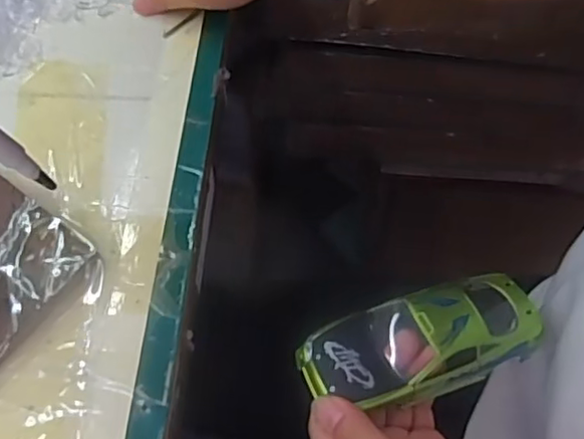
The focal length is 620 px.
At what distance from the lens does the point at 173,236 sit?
0.332 meters

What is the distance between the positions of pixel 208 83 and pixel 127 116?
0.053 metres

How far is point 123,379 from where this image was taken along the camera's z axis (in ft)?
0.971

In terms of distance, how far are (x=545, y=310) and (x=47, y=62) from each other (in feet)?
1.126

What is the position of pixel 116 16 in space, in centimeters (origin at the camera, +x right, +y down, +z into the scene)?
(-11.7, -13.4, 40.8)

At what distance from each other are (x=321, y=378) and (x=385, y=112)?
15.28 inches

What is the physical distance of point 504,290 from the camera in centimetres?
35.0

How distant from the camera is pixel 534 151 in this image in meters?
0.676

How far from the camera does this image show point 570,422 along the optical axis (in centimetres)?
34.6

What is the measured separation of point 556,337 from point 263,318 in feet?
0.917

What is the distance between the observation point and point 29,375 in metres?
0.296

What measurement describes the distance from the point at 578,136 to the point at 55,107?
1.713 ft

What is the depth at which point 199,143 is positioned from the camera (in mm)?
361

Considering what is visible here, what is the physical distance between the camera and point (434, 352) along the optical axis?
1.043 ft

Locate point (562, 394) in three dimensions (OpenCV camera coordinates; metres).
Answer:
(0.151, 0.098, 0.355)

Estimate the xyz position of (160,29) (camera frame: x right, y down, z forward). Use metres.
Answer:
(-0.087, -0.124, 0.403)

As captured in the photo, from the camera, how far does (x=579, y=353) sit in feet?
1.147
